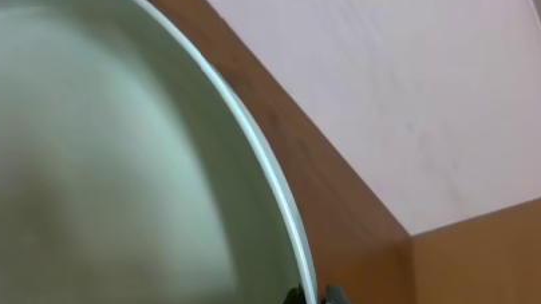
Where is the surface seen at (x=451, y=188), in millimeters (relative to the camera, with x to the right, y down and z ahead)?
(347, 69, 801)

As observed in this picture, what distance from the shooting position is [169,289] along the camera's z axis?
0.122m

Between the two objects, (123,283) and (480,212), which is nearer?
(123,283)

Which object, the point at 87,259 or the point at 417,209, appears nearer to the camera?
the point at 87,259

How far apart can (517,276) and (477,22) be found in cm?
44.3

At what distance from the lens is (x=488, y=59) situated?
60.7 centimetres

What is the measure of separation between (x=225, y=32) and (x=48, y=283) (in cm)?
51.8

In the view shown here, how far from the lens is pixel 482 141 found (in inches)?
27.98

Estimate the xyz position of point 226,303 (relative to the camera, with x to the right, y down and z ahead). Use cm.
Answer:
(-1.1, 4.0, 11.6)

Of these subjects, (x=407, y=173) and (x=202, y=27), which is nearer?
(x=202, y=27)

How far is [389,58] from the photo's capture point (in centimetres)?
62.2

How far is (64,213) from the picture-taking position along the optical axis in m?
0.134

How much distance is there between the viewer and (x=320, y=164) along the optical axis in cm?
70.1

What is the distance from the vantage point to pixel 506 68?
61.4 centimetres

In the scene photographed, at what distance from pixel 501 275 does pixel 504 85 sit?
13.41 inches

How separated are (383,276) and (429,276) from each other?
0.471 feet

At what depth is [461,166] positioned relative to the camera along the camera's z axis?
75.9 cm
